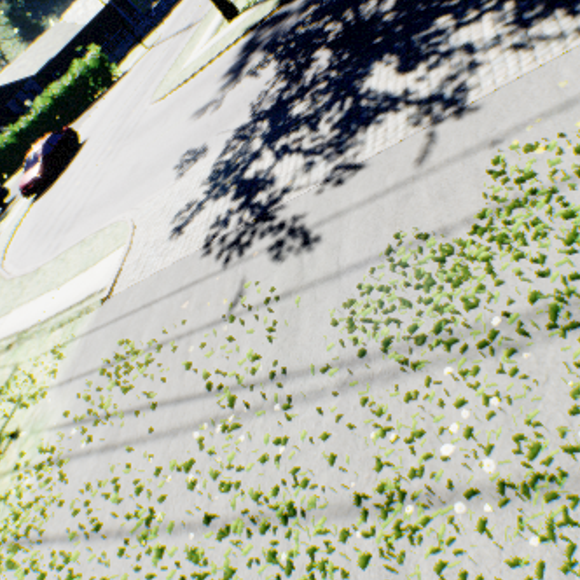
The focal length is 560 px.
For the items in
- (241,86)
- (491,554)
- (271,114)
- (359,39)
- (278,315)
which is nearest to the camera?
(491,554)

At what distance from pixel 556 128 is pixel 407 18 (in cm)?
555

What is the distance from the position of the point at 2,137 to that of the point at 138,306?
45923mm

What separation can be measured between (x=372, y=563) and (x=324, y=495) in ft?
2.44

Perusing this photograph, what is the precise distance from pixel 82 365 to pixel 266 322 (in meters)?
4.68

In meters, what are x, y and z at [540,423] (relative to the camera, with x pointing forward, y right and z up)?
(3.95, 1.69, -0.87)

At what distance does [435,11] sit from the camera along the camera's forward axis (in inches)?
364

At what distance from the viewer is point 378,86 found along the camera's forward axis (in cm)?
881

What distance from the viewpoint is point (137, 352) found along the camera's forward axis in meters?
8.79

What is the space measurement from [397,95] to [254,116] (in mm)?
4965

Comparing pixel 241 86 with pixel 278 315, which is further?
pixel 241 86

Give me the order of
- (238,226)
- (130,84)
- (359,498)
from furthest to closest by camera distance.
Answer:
(130,84), (238,226), (359,498)

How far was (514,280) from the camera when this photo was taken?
4.81 meters

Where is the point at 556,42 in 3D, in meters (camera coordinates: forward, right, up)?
(6.40, 3.16, 2.96)

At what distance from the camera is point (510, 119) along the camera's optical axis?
614 centimetres

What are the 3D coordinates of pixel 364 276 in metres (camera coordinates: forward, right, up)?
(6.15, 0.80, 0.18)

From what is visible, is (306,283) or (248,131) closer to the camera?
(306,283)

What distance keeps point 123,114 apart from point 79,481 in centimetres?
2331

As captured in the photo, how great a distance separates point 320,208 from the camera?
7.80 metres

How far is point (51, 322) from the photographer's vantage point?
12612 millimetres

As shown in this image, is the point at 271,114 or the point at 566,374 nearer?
the point at 566,374

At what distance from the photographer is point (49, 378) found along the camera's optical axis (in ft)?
35.4

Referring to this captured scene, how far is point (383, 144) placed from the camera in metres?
7.70
